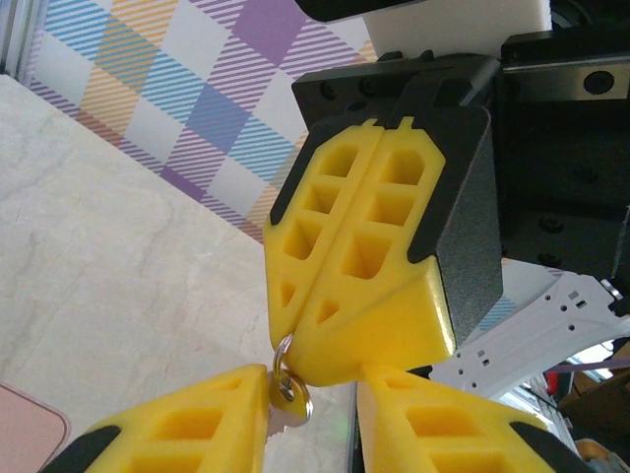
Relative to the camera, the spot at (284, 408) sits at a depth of 3.5 in.
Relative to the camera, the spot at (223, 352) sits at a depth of 19.0 in.
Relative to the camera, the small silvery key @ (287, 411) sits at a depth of 3.5 in.
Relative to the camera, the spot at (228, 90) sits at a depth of 24.8 in.
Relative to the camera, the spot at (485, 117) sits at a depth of 3.3 in.
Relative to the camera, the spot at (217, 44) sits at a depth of 23.6 in.
